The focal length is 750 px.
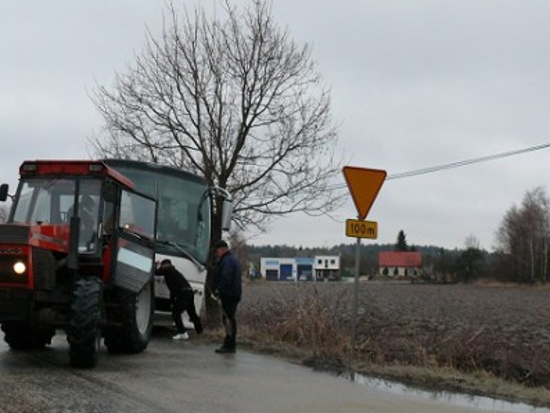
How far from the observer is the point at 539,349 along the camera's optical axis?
50.5 feet

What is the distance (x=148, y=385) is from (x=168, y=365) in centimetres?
198

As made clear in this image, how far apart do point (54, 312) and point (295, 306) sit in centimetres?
607

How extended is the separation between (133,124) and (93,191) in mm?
8897

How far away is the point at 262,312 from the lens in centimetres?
1664

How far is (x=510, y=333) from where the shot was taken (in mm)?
20315

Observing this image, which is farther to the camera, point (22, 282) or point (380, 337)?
point (380, 337)

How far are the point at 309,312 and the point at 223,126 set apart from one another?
21.1ft

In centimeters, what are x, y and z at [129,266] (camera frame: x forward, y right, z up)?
(1116, -220, -91)

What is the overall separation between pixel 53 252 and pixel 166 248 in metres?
5.24

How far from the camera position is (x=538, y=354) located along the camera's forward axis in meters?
12.6

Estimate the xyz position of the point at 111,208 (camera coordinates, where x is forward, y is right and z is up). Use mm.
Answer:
(10694, -2374, -29)

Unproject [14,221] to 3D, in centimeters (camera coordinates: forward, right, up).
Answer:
(1035, -370, -21)

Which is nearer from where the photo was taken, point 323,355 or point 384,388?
point 384,388

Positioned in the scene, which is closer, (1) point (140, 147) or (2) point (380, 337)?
(2) point (380, 337)

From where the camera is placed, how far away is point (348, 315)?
16822mm

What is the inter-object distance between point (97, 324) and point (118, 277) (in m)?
1.39

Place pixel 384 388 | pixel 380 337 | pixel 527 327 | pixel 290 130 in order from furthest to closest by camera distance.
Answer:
pixel 527 327, pixel 290 130, pixel 380 337, pixel 384 388

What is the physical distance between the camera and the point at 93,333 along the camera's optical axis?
368 inches

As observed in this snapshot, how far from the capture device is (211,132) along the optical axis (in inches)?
733

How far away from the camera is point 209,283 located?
1776cm

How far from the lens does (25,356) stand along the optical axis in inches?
421

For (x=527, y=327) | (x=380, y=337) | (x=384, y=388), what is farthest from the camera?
(x=527, y=327)
